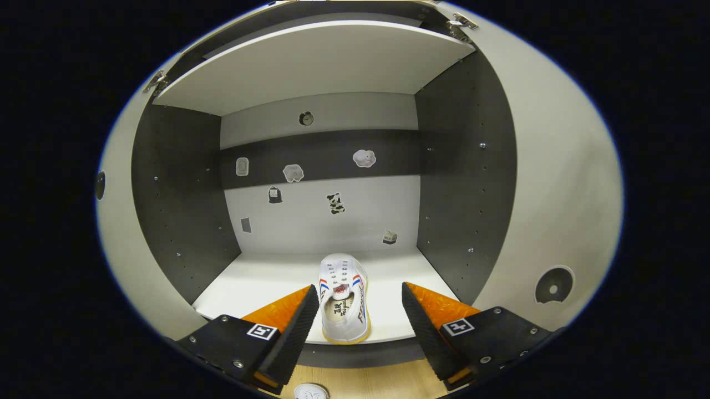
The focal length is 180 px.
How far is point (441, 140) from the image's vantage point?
0.262m

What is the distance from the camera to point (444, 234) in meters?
0.281

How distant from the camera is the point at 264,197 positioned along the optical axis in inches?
14.40

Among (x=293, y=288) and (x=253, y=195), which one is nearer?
(x=293, y=288)

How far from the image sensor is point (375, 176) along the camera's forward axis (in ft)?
1.220

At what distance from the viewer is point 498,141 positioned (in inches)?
4.94

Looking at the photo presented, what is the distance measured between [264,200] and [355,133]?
264 mm

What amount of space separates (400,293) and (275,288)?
0.233 metres

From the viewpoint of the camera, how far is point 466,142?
0.190 meters

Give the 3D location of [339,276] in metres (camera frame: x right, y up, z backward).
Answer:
(-0.026, -0.131, -0.259)

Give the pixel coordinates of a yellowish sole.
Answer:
(346,341)

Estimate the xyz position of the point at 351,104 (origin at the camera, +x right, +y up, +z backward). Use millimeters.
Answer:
(-9, 244, -325)

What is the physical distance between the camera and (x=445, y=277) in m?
0.266

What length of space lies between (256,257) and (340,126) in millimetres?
414

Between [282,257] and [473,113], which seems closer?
[473,113]

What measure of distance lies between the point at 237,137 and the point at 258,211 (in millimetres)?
213

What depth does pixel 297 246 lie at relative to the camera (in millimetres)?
406

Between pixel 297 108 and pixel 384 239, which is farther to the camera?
pixel 384 239
